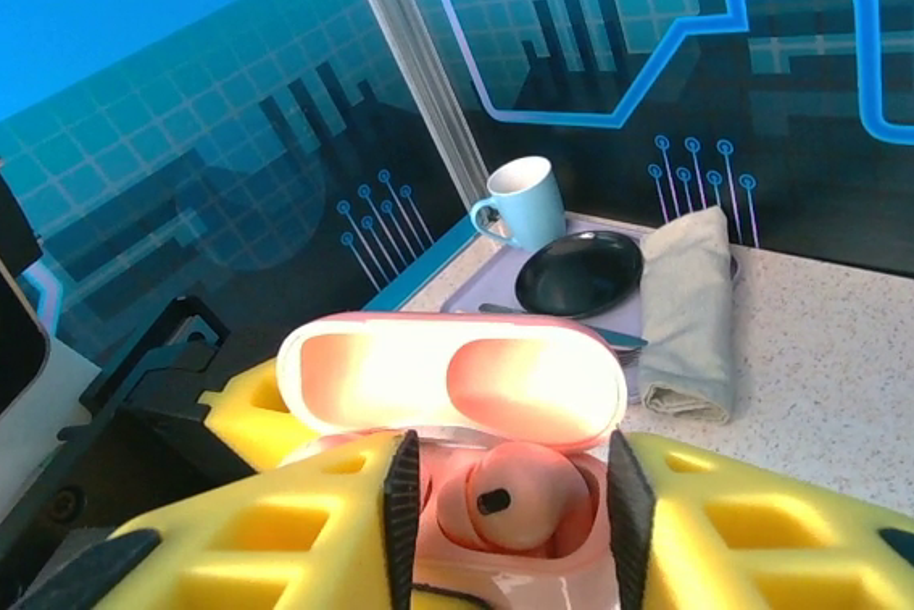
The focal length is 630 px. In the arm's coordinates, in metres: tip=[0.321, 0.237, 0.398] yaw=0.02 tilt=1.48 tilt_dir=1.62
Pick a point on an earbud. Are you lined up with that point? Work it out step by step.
Earbud: pixel (521, 501)
Going straight down, the gripper lands at: (523, 483)
Error right in the picture ≈ -0.001 m
Error up in the picture ≈ -0.002 m
Picture right, in the arm's axes = (cos(yaw), sin(yaw)) = (cos(0.02), sin(0.02)) = (1.000, 0.020)
Picture up, in the arm's axes = (-sin(yaw), cos(yaw)) = (-0.020, 1.000)
Move = error right × picture right + error up × picture up = -0.001 × (1.000, 0.020) + (-0.002) × (-0.020, 1.000) = (-0.001, -0.002) m
New position = tip + move = (0.321, 0.237) + (-0.001, -0.002) = (0.320, 0.235) m
Length of the move = √((-0.001)² + (-0.002)²) = 0.002 m
Lined up (within 0.02 m)? 0.002 < 0.02, so yes
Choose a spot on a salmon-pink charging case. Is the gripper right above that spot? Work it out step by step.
Salmon-pink charging case: pixel (510, 376)
Going straight down, the gripper lands at: (523, 483)
Error right in the picture ≈ 0.000 m
Error up in the picture ≈ 0.014 m
Picture right, in the arm's axes = (cos(yaw), sin(yaw)) = (cos(0.02), sin(0.02)) = (1.000, 0.020)
Picture up, in the arm's axes = (-sin(yaw), cos(yaw)) = (-0.020, 1.000)
Move = error right × picture right + error up × picture up = 0.000 × (1.000, 0.020) + 0.014 × (-0.020, 1.000) = (0.000, 0.014) m
New position = tip + move = (0.321, 0.237) + (0.000, 0.014) = (0.321, 0.251) m
Length of the move = √(0.000² + 0.014²) = 0.014 m
Lined up (within 0.02 m)? 0.014 < 0.02, so yes
